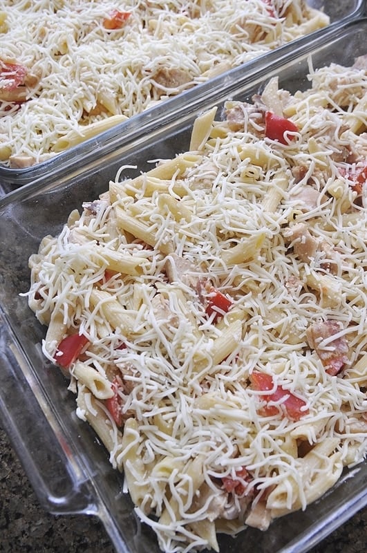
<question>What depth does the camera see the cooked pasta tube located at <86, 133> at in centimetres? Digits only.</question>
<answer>54.6</answer>
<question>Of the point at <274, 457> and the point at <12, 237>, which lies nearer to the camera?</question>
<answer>point at <274, 457></answer>
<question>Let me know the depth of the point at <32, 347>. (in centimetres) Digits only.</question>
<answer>46.5</answer>
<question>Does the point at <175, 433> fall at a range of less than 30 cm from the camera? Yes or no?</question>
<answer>No.</answer>
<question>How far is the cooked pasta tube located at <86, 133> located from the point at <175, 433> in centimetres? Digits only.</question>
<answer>21.1</answer>
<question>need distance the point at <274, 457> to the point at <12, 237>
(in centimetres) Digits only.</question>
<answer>19.2</answer>
